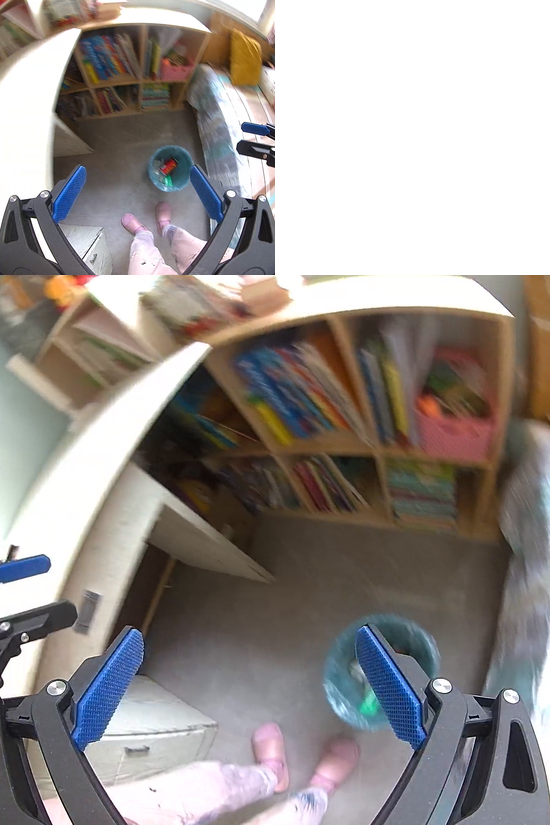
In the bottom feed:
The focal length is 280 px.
The camera is separated from the white desk at pixel (135, 511) by 493 mm.
When the spot at pixel (42, 468) and the spot at pixel (65, 607) are compared by distance to the camera, the closer is the spot at pixel (65, 607).
Comparing the spot at pixel (64, 426) with the spot at pixel (404, 344), the object at greater depth is the spot at pixel (64, 426).
In camera coordinates, the spot at pixel (359, 387) has a depth of 468 mm.
The distance from the camera to the spot at pixel (251, 637) is 964 mm.
Relative to the camera, the spot at pixel (109, 468) sits at a depth of 329 mm.
